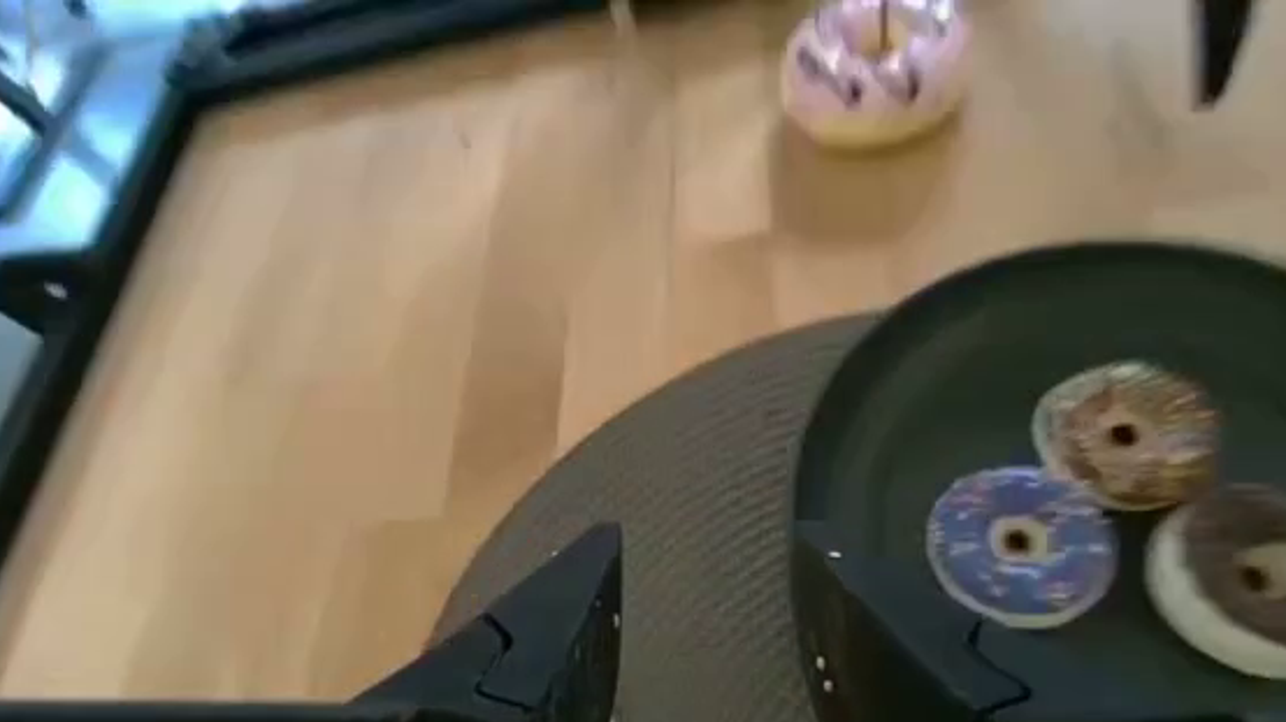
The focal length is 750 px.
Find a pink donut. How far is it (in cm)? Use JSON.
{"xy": [876, 66], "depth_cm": 31.8}
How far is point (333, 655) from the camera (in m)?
0.295
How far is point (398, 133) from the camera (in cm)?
45.1
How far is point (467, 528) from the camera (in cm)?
30.5
